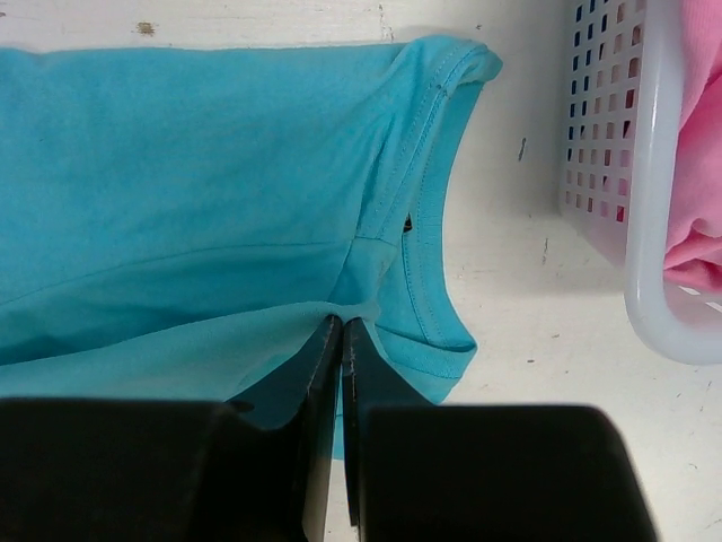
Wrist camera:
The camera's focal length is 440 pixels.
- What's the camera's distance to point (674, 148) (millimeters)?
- Roughly 132mm from the viewpoint.
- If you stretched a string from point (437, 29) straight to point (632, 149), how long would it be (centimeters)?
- Just about 10.9cm.
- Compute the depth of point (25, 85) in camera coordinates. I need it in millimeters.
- Point (25, 85) sits about 183mm away.
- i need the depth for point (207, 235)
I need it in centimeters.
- Looks like 21.3cm.
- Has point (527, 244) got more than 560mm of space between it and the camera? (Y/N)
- N.
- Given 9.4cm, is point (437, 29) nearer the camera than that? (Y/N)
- N.
